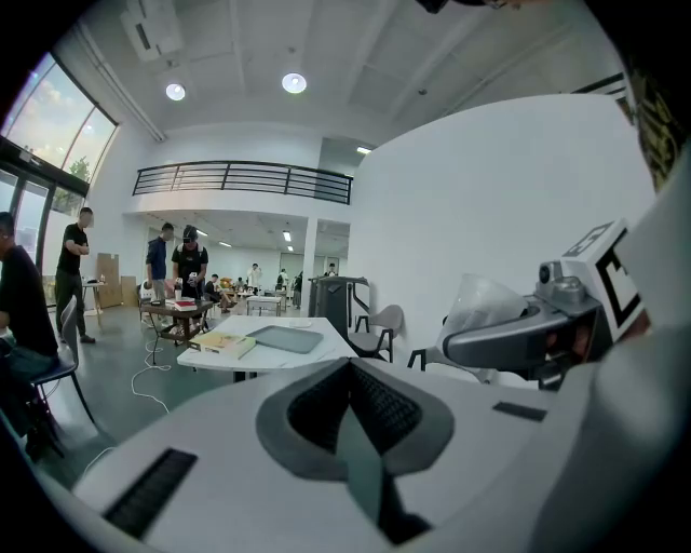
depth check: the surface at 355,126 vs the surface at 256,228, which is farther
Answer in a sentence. Of the surface at 355,126 and the surface at 256,228, the camera is farther from the surface at 256,228.
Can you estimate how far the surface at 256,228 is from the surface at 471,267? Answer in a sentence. The estimated distance from the surface at 256,228 to the surface at 471,267 is 5.3 meters.
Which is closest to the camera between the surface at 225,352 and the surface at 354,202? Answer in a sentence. Of the two, the surface at 225,352 and the surface at 354,202, the one nearest the camera is the surface at 225,352.
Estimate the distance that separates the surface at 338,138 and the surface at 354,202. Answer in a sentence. The surface at 338,138 and the surface at 354,202 sit about 2.2 meters from each other.
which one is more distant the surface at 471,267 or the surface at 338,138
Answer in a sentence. Between the surface at 471,267 and the surface at 338,138, the more distant from the lens is the surface at 338,138.
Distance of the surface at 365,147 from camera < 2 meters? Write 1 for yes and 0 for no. 0
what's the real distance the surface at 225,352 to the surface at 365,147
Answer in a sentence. A straight line from the surface at 225,352 to the surface at 365,147 would be 5.5 meters long.
